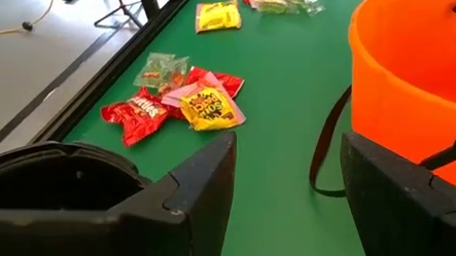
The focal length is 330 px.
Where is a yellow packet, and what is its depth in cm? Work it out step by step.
Location: (217, 15)
Edge pixels: (196, 18), (238, 13)
Span in pixels = √((238 − 196)² + (18 − 13)²) = 42 px
Real span ≈ 7.0 cm
Depth = focal length × real span / span in pixels = 330 × 7.0 / 42 = 55.0 cm
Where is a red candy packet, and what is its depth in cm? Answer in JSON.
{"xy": [139, 113], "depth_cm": 39.1}
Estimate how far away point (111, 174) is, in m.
0.21
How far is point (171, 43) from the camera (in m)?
0.52
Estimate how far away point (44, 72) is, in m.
1.98
